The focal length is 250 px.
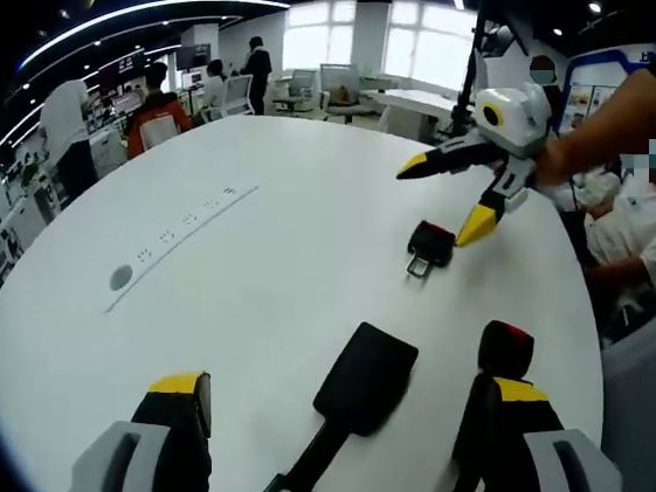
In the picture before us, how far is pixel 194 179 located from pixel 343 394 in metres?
0.451

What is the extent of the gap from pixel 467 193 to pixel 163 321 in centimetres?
52.1

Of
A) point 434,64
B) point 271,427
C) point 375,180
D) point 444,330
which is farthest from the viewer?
point 434,64

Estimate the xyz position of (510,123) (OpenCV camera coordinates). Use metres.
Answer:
(0.177, -0.129, 0.177)

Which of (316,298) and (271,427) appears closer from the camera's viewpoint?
(271,427)

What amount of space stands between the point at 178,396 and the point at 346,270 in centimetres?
21.0

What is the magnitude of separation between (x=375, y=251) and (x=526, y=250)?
0.262m

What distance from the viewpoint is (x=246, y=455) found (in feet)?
0.398

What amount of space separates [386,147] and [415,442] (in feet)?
1.971

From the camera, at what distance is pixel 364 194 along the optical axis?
1.259ft

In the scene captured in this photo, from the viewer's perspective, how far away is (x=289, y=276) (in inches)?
9.87

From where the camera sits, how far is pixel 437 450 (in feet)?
0.405

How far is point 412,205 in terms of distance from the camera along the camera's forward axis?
0.371m

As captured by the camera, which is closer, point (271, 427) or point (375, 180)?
point (271, 427)

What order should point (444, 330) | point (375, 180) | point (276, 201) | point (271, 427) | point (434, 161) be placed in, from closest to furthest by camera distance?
point (271, 427), point (444, 330), point (434, 161), point (276, 201), point (375, 180)

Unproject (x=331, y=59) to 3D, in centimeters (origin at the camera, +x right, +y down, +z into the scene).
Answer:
(-0.7, -365.3, 385.0)

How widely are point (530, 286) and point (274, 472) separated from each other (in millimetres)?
352

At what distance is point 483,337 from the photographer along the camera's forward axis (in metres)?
0.184

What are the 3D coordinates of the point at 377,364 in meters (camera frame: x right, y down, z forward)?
(0.033, 0.080, 0.154)

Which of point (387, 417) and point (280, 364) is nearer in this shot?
point (387, 417)

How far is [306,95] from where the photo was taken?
3475 millimetres

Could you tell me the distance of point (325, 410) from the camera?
0.135 m

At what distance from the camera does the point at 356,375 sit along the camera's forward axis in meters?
0.148
